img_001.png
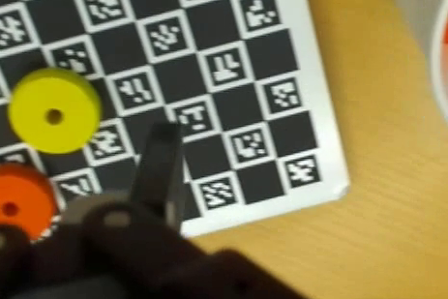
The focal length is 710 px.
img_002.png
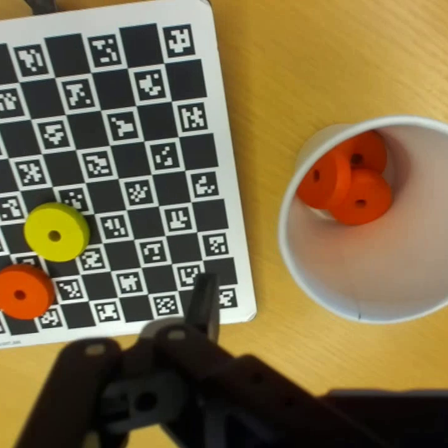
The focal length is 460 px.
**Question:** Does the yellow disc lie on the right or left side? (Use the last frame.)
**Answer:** Left

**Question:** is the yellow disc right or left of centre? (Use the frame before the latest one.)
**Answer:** Left

